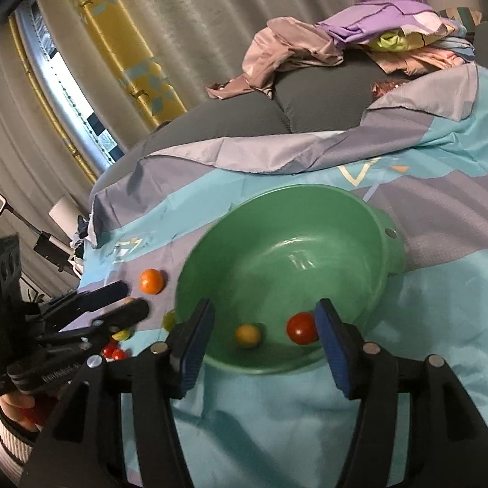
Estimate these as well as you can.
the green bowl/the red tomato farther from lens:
green bowl
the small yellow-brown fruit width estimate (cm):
3
